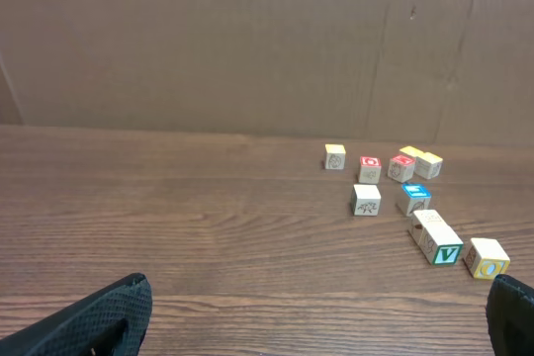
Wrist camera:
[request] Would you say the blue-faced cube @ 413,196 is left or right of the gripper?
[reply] right
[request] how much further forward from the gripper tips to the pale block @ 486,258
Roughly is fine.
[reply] 0.18 m
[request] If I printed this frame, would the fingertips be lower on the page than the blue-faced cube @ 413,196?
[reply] yes
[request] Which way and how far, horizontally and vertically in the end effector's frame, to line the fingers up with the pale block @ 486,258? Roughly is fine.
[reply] right: 0.17 m / down: 0.14 m
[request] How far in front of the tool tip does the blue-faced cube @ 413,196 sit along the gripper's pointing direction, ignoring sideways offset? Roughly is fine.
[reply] 0.28 m
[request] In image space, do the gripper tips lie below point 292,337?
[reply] no
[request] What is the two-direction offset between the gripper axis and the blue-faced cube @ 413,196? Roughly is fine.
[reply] right: 0.12 m / down: 0.13 m
